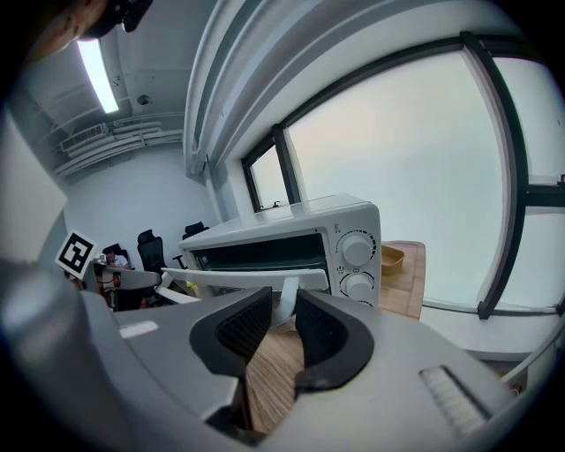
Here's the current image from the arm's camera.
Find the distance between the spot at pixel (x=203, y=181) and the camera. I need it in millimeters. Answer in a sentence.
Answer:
The spot at pixel (x=203, y=181) appears at a camera distance of 2331 mm.
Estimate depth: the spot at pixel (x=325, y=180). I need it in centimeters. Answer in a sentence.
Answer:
The spot at pixel (x=325, y=180) sits 106.0 cm from the camera.
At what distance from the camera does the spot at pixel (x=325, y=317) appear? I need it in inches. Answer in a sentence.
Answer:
The estimated depth of the spot at pixel (x=325, y=317) from the camera is 2.7 in.
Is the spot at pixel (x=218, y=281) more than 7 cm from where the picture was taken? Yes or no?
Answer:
Yes.
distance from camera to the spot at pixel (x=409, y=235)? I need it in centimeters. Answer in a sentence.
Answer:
Measured from the camera, the spot at pixel (x=409, y=235) is 68.7 cm away.
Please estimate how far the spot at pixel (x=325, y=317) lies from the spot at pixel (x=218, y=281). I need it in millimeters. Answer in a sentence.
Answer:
The distance of the spot at pixel (x=325, y=317) from the spot at pixel (x=218, y=281) is about 138 mm.
